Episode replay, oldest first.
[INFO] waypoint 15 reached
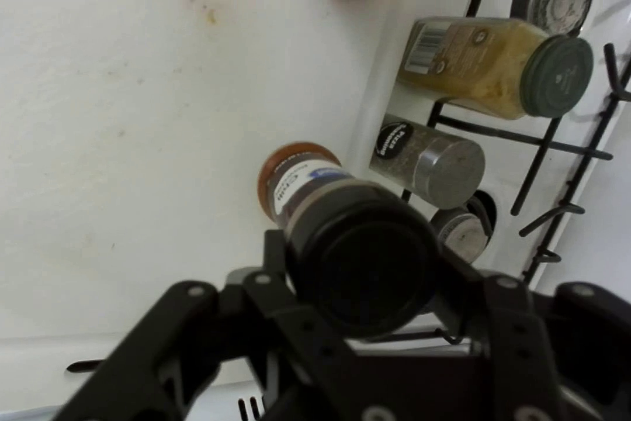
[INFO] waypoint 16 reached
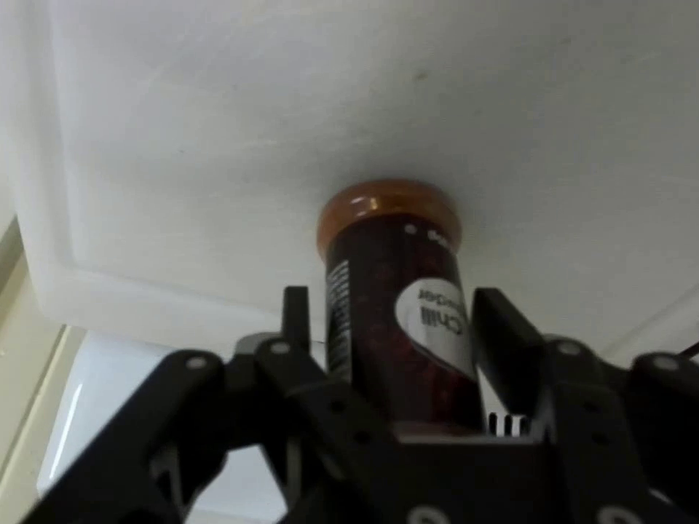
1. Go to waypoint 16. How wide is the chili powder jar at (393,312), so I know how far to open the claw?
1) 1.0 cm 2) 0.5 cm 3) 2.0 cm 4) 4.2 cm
4
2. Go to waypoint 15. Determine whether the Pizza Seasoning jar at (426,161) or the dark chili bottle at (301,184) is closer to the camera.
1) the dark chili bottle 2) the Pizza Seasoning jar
1
